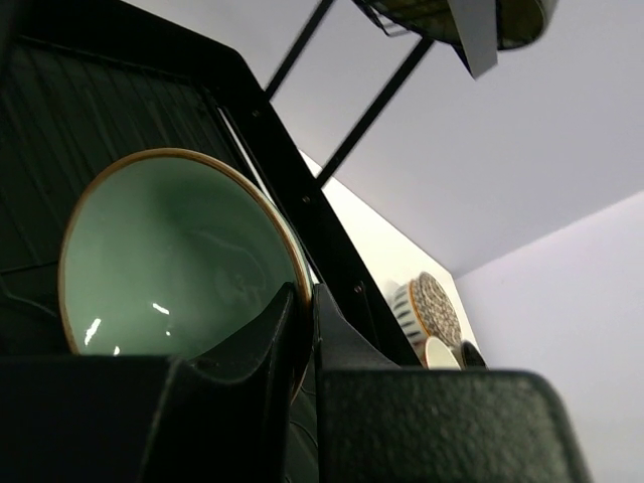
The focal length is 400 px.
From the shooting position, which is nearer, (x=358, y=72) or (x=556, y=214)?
(x=358, y=72)

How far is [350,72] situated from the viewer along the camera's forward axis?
54.1cm

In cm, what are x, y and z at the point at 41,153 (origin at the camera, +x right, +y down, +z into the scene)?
(-17.7, -5.7, 24.7)

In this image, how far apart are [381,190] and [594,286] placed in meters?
0.51

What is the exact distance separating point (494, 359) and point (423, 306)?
0.47 meters

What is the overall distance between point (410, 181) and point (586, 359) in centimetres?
51.0

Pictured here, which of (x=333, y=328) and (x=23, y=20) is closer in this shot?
(x=333, y=328)

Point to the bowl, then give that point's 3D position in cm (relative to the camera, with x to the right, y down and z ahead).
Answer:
(171, 252), at (-6.5, 0.4, 17.3)

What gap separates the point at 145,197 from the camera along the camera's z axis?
0.525 feet

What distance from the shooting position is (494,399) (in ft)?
0.10

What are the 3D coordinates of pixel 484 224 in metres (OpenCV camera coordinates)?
(0.360, -0.042, 0.861)

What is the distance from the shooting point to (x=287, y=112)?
0.58 m

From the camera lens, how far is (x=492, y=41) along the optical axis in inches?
8.65

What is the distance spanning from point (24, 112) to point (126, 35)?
99mm

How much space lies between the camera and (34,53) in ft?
0.88

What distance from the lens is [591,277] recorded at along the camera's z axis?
2.740 ft

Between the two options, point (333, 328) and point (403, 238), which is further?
point (403, 238)

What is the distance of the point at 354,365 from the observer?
3.4 cm
